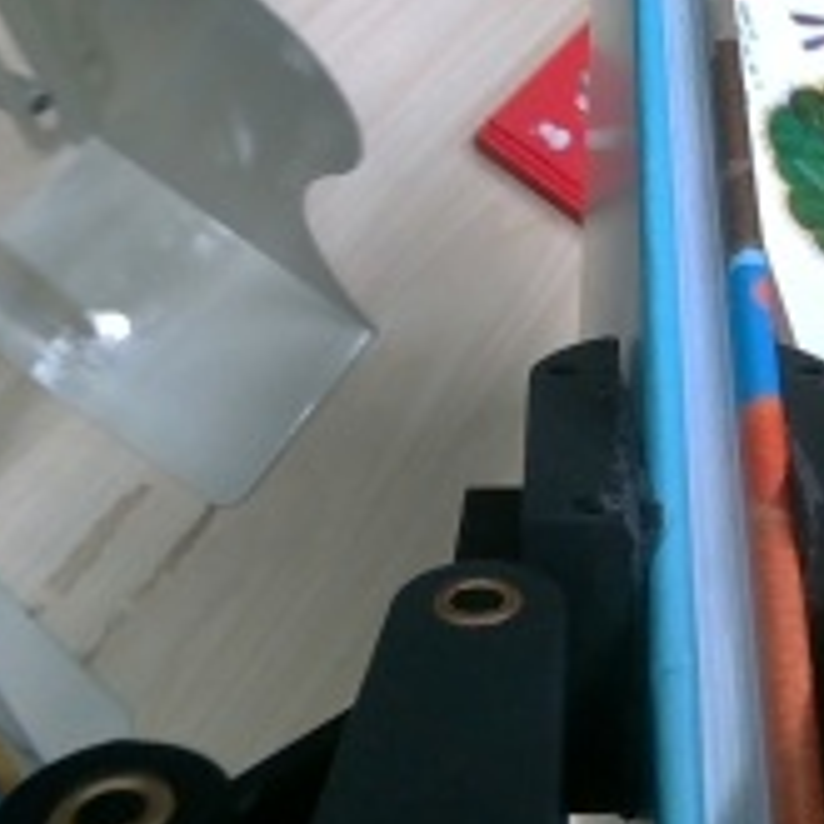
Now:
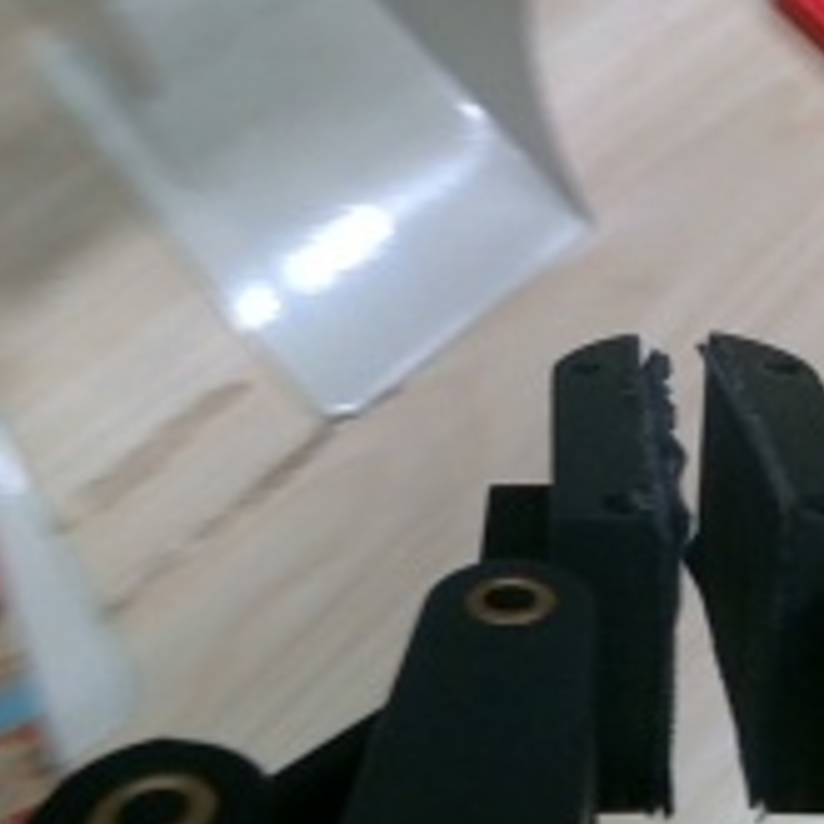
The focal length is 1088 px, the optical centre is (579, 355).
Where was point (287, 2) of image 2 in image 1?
[122, 203]
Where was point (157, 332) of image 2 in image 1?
[75, 462]
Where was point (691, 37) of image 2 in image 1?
[422, 182]
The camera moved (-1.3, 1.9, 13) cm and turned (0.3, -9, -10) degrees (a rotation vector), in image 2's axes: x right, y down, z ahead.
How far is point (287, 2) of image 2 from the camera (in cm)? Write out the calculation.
Match in image 1: (122, 203)
Lens distortion: small
With the camera's turn undone = (122, 203) rotated by (-0.3, 9, 10) degrees = (342, 157)
Parallax in y = 157 - 2 = 155 px
Pixels from centre = 157 - 355 = -198 px
Depth = (focal length · move down - pixels from centre · move ahead) / parallax = (1088 · 1.9 - (-198) · 13) / 155 = (2067.2 - (-2574)) / 155 = 4641.2 / 155 = 29.9 cm
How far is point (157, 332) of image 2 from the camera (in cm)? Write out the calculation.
Match in image 1: (75, 462)
Lens distortion: small
With the camera's turn undone = (75, 462) rotated by (-0.3, 9, 10) degrees = (259, 392)
Parallax in x = 259 - 157 = 102 px
Pixels from centre = 259 - 579 = -320 px
Depth = (focal length · move right - pixels from centre · move ahead) / parallax = (1088 · (-1.3) - (-320) · 13) / 102 = (-1414.4 - (-4160)) / 102 = 2745.6 / 102 = 26.9 cm
